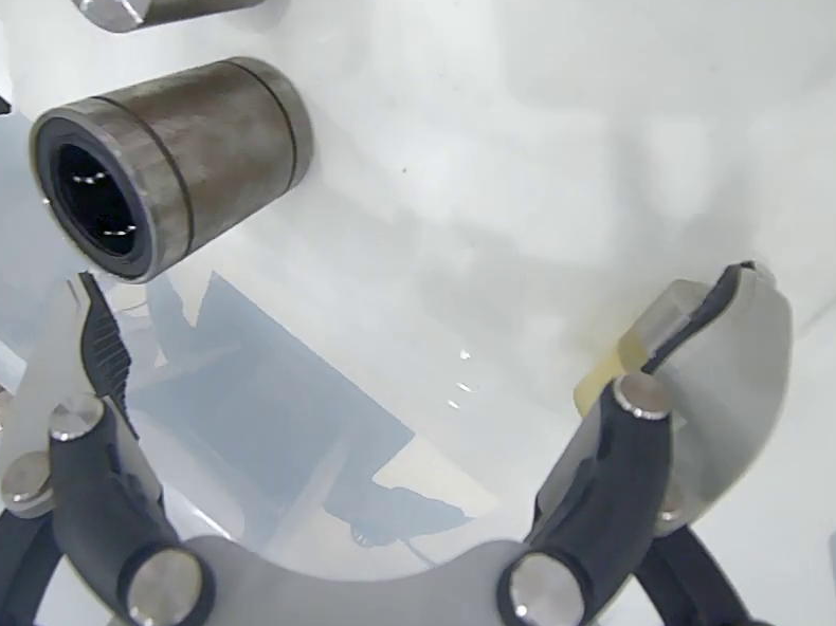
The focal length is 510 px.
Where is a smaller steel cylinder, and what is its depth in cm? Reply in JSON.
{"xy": [150, 169], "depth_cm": 12.6}
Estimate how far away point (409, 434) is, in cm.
22.8
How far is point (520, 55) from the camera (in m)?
0.13
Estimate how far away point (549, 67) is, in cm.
12.8
